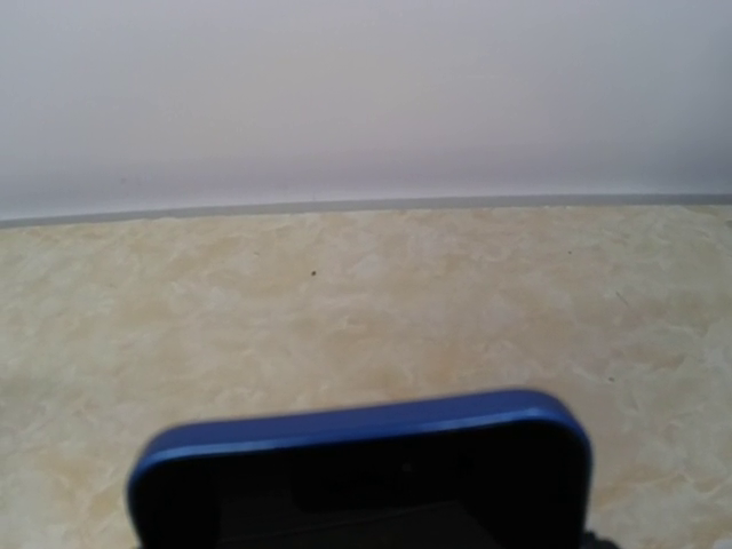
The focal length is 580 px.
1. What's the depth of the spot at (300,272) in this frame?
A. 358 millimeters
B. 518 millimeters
A
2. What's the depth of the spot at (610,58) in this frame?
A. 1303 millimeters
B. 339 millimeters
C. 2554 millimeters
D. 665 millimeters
B
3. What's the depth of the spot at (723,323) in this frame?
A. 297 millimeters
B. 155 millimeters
A
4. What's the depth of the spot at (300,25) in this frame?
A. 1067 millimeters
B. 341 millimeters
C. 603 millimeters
B
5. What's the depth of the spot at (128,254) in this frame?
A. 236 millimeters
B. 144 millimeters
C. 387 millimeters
C
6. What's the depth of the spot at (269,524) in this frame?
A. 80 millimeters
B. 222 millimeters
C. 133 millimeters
A
